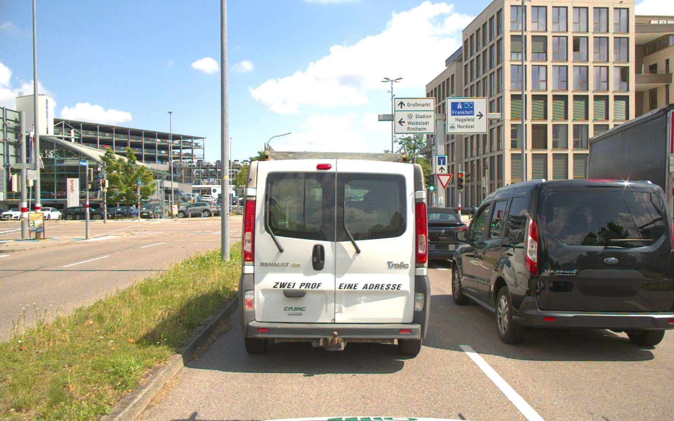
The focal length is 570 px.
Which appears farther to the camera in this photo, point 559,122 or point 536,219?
point 559,122

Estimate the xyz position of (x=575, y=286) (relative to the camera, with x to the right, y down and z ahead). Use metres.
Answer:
(2.36, 0.77, 5.75)

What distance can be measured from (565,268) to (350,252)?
7.53 feet

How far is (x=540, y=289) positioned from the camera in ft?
19.0

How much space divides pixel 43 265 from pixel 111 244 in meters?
7.62

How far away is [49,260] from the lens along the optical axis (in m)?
16.8

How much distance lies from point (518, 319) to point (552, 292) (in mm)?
578

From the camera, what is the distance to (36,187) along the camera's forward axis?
91.9ft

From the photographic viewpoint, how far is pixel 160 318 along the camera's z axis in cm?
608

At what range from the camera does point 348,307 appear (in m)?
5.20

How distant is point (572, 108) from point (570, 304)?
237ft

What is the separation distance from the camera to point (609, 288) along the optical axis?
5.80 meters

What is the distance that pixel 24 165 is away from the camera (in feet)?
92.6

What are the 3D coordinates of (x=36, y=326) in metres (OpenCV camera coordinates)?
(-3.54, 1.32, 6.56)

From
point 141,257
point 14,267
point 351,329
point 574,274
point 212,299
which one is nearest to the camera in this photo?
point 351,329

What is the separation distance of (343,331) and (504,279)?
2553mm

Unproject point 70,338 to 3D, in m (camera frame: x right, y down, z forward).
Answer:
(-2.87, 1.31, 5.96)

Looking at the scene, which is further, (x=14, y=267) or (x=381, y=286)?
(x=14, y=267)

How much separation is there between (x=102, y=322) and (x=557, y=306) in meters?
5.08

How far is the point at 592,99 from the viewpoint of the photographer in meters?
71.7

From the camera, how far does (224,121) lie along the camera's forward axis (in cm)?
1287

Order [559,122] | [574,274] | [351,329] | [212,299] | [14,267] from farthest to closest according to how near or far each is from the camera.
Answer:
[559,122]
[14,267]
[212,299]
[574,274]
[351,329]

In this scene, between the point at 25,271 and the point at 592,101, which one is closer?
the point at 25,271
